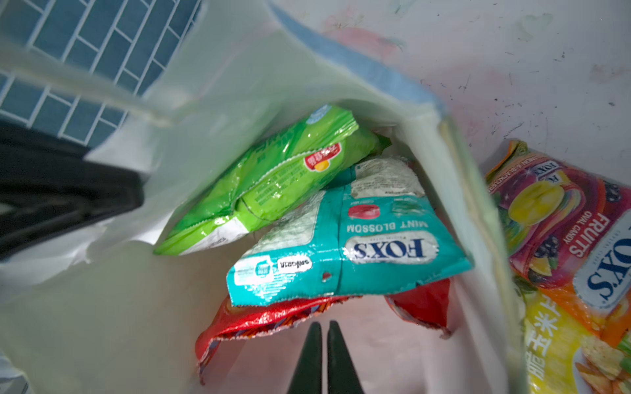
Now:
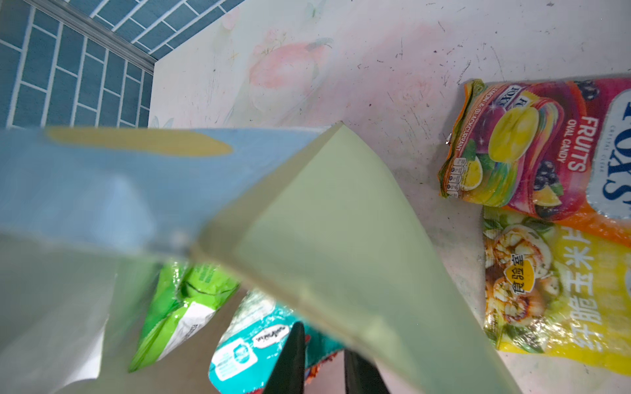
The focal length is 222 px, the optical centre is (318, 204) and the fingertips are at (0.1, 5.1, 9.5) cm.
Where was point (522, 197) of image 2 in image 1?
[522, 257]
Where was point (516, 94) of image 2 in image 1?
[552, 169]
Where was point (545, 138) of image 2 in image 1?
[560, 217]
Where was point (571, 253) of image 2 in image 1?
[541, 318]
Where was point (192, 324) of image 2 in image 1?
[222, 236]
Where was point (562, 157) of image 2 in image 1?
[568, 239]
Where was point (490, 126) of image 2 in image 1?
[519, 187]
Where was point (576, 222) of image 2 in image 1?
[556, 295]
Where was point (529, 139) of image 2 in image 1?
[548, 213]
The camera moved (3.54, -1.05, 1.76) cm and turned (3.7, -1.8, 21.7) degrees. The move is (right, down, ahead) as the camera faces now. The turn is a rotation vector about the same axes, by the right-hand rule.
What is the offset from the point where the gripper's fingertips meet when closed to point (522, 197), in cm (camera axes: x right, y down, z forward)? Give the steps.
In image 1: (522, 257)
Lens distortion: small, but non-square pixels can throw off triangulation
Depth by eye ≈ 19.2 cm
Right of the camera = (x − centre x) × depth ÷ focal length = (522 − 318) × 19.2 ÷ 222 = 17.6 cm
Down from the camera = (y − centre y) × depth ÷ focal length = (197 − 204) × 19.2 ÷ 222 = -0.6 cm
Offset = (right, down, depth) − fingertips = (17.6, -0.6, 19.2) − (0.1, 5.1, 9.5) = (17.5, -5.7, 9.7) cm
Between the fingers? no
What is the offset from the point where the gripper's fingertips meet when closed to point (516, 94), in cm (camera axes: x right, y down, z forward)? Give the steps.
In image 1: (552, 169)
Lens distortion: small, but non-square pixels can throw off triangulation
Depth by eye ≈ 20.6 cm
Right of the camera ≈ 18.4 cm
Down from the camera ≈ -9.6 cm
Offset = (right, down, depth) − fingertips = (18.4, -9.6, 20.6) − (0.1, 5.1, 9.5) = (18.3, -14.7, 11.1) cm
Between the fingers? no
